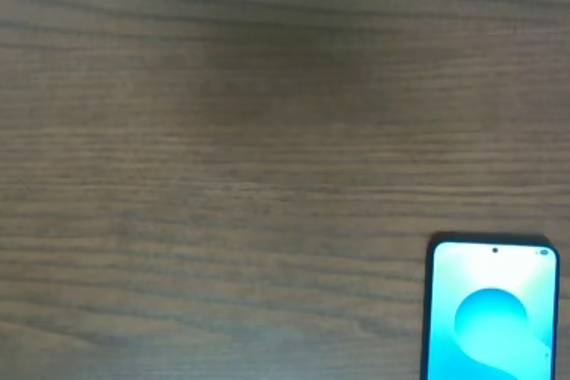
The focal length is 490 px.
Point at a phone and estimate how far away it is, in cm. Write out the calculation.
Location: (488, 347)
Endpoints: (422, 365), (552, 372)
Apparent size = √((552 − 422)² + (372 − 365)²) = 130 px
True size ≈ 7.5 cm
Depth = focal length × true size / apparent size = 490 × 7.5 / 130 = 28.3 cm
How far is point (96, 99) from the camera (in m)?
0.315
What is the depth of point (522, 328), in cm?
28.7
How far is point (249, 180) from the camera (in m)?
0.308
